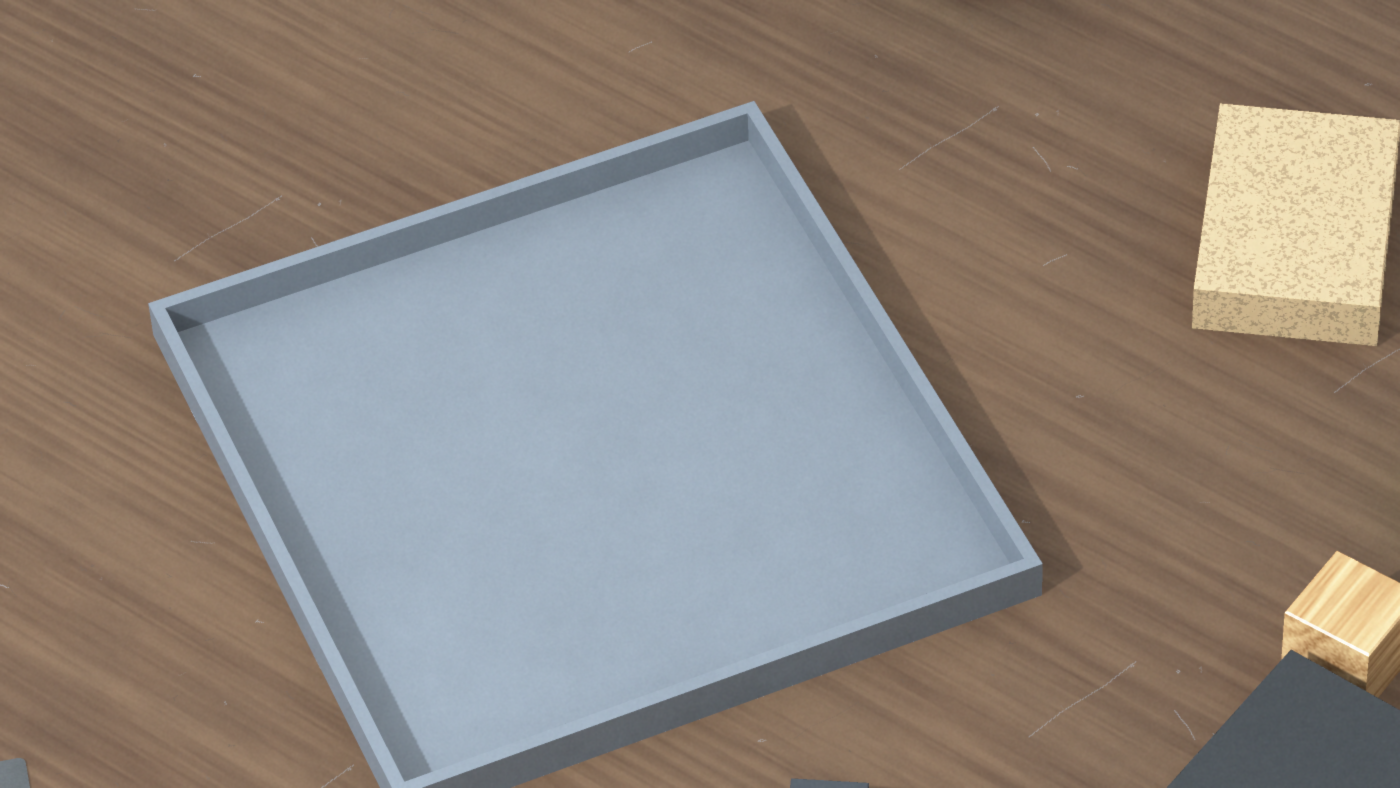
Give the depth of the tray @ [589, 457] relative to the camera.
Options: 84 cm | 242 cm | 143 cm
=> 242 cm
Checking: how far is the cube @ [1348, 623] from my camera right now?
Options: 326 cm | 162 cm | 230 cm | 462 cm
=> 230 cm
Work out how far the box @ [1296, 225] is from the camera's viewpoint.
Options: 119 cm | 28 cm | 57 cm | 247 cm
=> 247 cm
